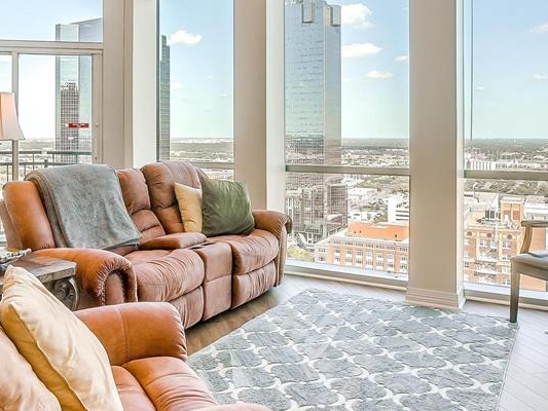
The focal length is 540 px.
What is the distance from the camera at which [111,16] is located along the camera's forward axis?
501 centimetres

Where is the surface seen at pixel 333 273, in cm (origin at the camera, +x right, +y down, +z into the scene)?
(47, 54, 454)

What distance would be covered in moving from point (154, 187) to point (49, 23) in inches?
93.3

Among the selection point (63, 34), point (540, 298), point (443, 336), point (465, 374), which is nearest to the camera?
point (465, 374)

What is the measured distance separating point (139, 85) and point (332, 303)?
277cm

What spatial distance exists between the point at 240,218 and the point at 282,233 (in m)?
0.38

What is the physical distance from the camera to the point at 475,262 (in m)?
4.14

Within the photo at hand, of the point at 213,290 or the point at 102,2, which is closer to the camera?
the point at 213,290

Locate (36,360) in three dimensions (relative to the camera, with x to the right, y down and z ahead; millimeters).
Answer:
(-513, 331, 1161)

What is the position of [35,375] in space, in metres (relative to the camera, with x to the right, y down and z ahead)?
(-0.50, 0.36, 1.14)

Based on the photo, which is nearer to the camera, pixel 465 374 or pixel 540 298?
pixel 465 374

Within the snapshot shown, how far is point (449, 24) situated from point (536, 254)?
5.21 ft

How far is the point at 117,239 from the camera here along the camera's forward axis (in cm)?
323

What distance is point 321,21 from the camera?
4.50 meters

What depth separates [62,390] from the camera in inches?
45.6

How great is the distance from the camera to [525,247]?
12.3ft

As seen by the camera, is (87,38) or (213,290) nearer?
(213,290)

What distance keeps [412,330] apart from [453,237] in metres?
0.83

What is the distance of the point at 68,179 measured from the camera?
314 centimetres

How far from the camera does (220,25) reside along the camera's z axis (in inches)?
193

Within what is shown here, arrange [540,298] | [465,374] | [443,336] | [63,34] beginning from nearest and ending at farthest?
[465,374], [443,336], [540,298], [63,34]

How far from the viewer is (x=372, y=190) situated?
4.42 m

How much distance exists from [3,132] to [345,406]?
2.51 meters
